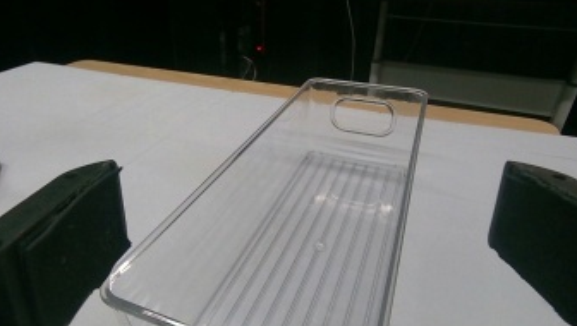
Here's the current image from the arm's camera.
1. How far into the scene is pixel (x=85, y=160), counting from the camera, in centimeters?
It's 35.6 centimeters away.
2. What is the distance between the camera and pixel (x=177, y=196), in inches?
That's 12.2 inches.
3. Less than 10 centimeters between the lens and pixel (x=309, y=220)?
Nope.
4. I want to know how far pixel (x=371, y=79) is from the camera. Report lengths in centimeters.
That's 176.9 centimeters.
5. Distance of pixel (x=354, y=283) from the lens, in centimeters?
Somewhere near 23.3 centimeters.
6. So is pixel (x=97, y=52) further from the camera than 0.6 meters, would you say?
Yep.
